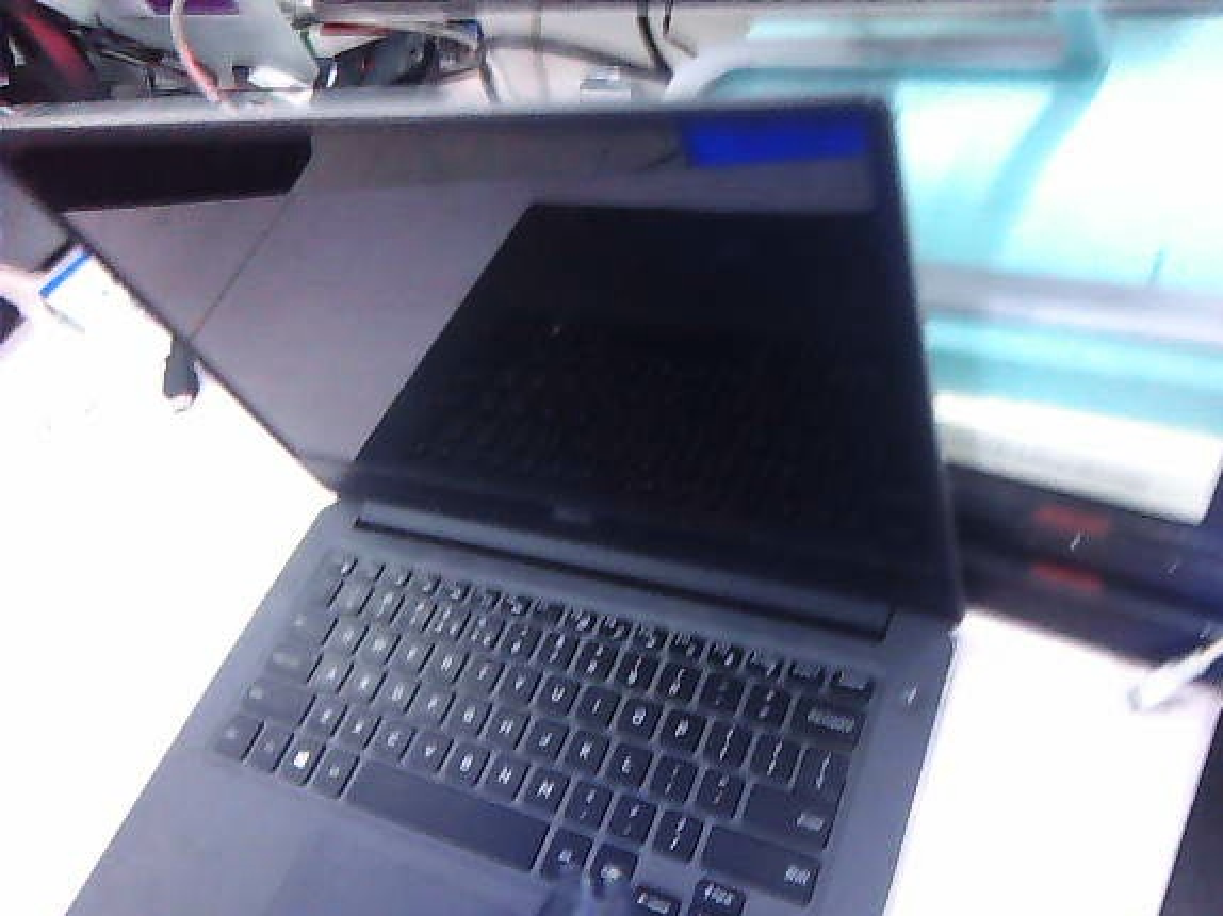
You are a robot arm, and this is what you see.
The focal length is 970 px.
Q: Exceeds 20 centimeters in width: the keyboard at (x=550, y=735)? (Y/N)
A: N
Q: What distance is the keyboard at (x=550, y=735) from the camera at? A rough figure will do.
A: 0.38 meters
